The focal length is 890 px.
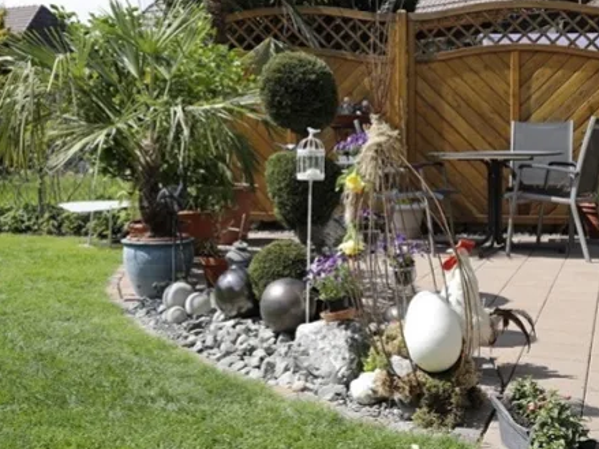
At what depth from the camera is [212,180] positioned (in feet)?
21.9

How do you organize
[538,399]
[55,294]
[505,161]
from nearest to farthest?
[538,399]
[55,294]
[505,161]

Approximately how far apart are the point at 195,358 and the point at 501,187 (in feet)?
14.3

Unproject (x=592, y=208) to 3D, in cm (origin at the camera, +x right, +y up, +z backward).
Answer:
(257, 15, -809)

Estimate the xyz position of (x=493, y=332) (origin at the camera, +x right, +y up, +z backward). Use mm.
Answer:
(858, -475, -4105)

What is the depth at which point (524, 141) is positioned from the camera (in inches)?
325

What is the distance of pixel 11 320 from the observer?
15.7ft

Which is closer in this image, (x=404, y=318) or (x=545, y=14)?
(x=404, y=318)

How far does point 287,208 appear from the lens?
5.89m

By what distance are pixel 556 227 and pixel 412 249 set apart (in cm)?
457

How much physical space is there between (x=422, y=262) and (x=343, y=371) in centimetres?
326

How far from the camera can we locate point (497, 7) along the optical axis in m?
8.53

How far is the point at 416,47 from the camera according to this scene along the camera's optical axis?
339 inches

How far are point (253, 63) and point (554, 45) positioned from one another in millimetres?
2866

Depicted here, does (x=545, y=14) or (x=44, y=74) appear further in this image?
(x=545, y=14)

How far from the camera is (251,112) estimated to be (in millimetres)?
6344

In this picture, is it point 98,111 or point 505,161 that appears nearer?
point 98,111

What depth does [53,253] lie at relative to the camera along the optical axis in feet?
23.9

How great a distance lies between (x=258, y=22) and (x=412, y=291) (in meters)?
4.87

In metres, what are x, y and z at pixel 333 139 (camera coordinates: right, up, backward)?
(0.33, 0.83, -8.70)

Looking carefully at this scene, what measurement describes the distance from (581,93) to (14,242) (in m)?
5.43

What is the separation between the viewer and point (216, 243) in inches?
261

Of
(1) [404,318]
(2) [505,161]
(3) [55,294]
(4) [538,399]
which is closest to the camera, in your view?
(4) [538,399]
